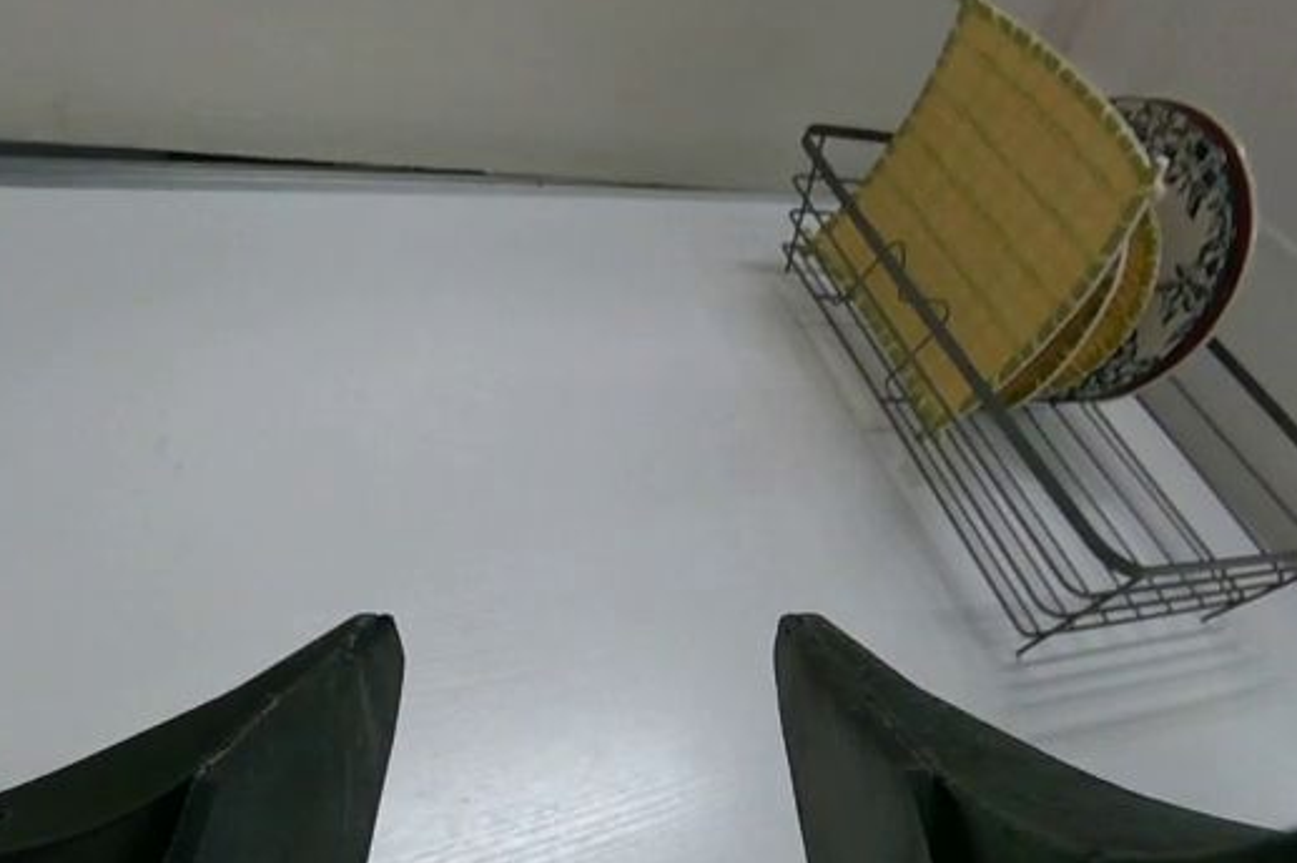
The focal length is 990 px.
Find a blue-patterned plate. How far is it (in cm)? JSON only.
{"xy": [1207, 206], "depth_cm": 62.4}
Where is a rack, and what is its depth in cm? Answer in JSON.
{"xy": [1135, 570], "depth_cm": 52.4}
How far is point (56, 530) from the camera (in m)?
0.445
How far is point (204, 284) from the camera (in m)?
0.572
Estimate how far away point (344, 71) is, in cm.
65.1
